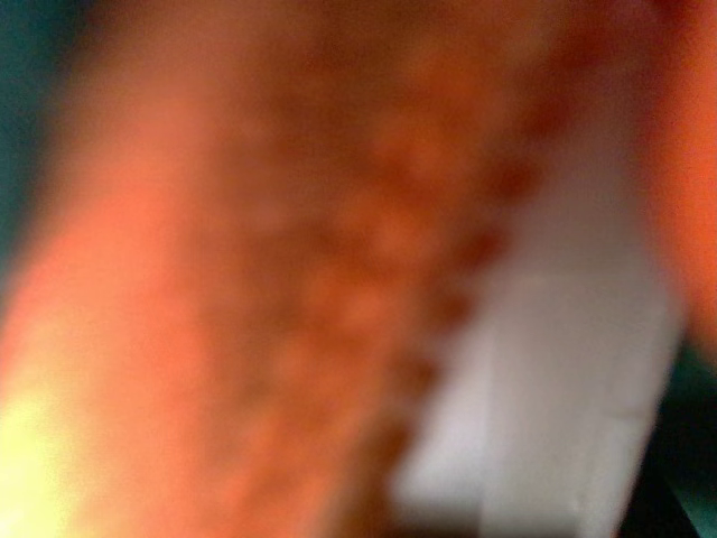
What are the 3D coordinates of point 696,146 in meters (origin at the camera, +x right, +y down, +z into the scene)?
(0.049, -0.018, 0.063)

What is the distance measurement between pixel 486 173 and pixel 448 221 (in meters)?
0.02

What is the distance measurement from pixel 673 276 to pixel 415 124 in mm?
56

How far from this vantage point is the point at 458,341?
9.0 centimetres

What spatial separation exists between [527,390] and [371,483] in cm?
4.0

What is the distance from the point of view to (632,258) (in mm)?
83

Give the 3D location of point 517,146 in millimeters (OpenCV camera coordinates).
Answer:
(28, -22, 78)

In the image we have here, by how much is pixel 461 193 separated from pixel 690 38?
0.06m

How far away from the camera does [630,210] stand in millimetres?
81

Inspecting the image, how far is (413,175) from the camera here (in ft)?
0.27

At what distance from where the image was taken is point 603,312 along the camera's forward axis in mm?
85

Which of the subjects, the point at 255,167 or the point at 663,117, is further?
the point at 255,167

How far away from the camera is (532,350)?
0.09 m

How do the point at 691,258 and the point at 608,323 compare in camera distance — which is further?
the point at 608,323

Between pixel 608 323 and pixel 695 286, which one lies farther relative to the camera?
pixel 608 323

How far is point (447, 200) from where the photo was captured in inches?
3.27

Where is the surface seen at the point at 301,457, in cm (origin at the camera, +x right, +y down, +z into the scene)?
(-1.2, 4.1, 9.7)

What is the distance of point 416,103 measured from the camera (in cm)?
9.1

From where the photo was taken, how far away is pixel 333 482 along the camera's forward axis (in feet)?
0.32

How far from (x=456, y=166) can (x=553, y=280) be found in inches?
1.14
